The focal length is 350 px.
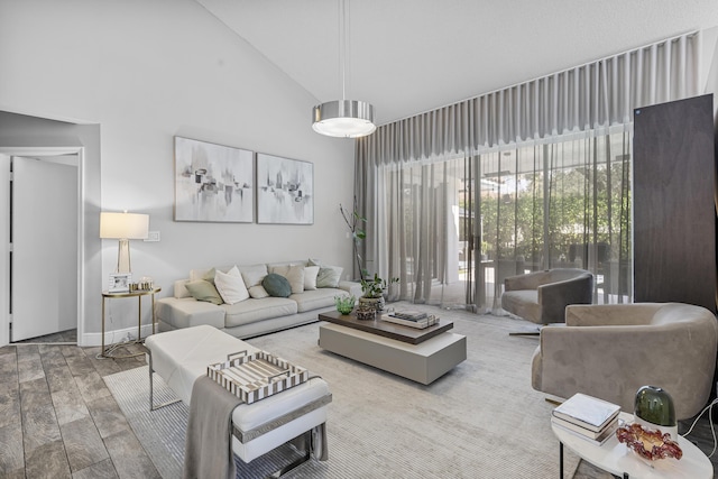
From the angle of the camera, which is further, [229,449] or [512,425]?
[512,425]

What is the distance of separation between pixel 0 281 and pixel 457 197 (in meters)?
5.79

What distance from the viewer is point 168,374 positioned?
2.17 metres

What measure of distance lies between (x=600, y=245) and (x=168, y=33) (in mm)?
5807

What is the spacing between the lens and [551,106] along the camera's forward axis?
4.47 metres

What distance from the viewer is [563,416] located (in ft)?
4.89

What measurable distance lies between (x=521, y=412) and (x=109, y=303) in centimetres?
421

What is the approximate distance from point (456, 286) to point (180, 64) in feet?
16.2

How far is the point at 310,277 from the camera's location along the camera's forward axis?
514 centimetres

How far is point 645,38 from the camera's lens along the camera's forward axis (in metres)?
3.68

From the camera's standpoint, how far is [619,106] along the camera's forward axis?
397 centimetres

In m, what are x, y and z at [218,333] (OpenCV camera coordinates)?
(-1.07, 0.72, 2.65)

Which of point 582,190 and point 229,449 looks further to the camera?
point 582,190

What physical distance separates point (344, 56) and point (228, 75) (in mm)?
1665

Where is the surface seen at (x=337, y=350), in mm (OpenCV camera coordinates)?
(-213, 1081, 3387)

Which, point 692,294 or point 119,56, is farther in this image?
point 119,56

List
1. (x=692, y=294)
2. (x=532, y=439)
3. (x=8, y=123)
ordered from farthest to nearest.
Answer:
(x=8, y=123) > (x=692, y=294) > (x=532, y=439)

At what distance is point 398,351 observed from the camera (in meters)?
2.86

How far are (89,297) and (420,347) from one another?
142 inches

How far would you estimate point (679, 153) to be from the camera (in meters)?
2.53

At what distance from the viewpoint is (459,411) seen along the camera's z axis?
2.40m

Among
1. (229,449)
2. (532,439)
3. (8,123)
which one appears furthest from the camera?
(8,123)

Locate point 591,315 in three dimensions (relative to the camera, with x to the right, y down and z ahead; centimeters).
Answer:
(173, 57, 258)
